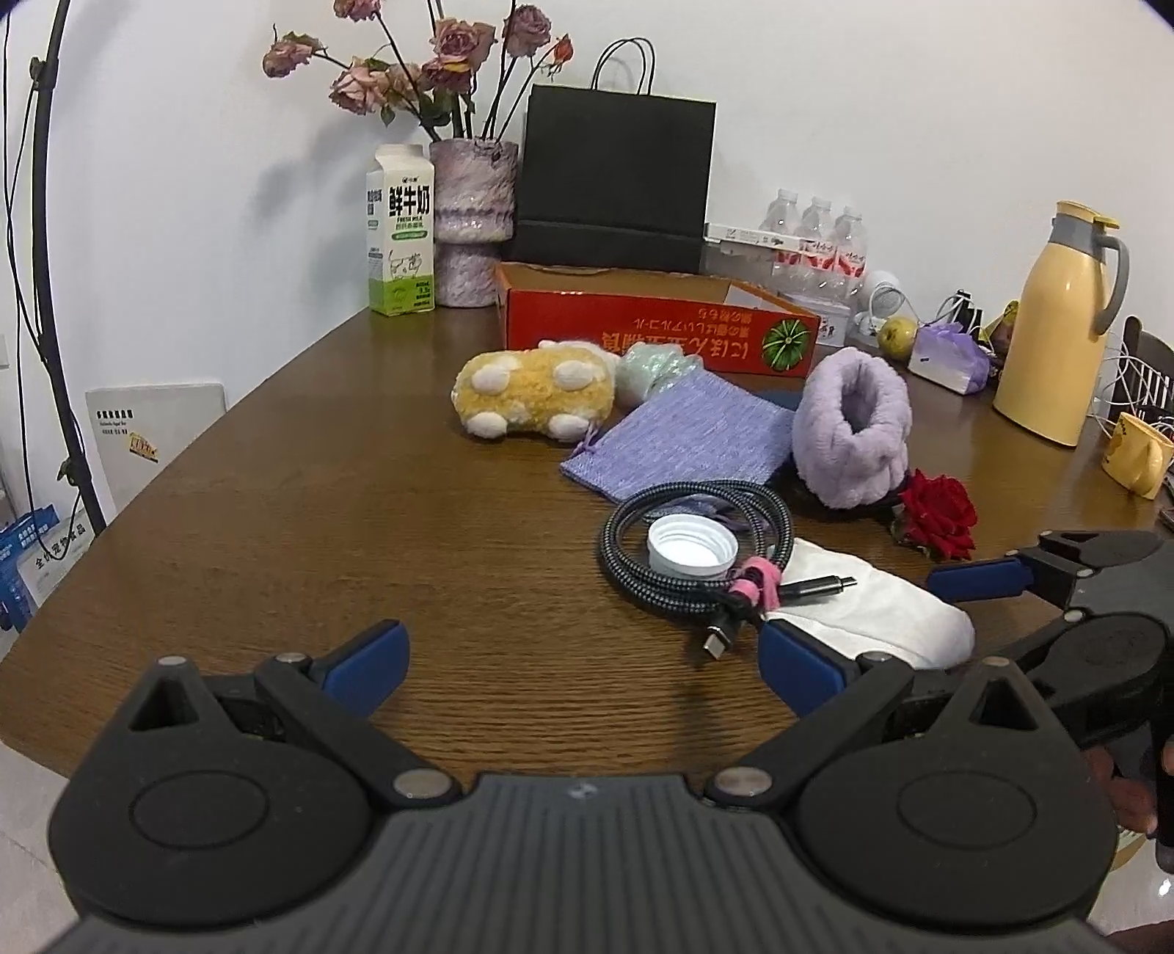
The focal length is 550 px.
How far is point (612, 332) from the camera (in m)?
0.492
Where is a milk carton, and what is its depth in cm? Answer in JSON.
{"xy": [400, 231], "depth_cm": 61.7}
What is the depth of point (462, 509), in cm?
28.0
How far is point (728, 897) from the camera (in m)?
0.040
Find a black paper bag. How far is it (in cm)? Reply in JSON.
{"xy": [613, 187], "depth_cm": 65.0}
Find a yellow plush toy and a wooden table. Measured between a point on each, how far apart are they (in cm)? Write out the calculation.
Yellow plush toy: pixel (531, 396), depth ≈ 33.3 cm
Wooden table: pixel (308, 514), depth ≈ 26.3 cm
Gap across the image ≈ 13.3 cm
Depth gap = 33.3 − 26.3 = 7.0 cm
Distance = √(gap across the image² + depth gap²) = √(13.3² + 7.0²) = 15.0 cm
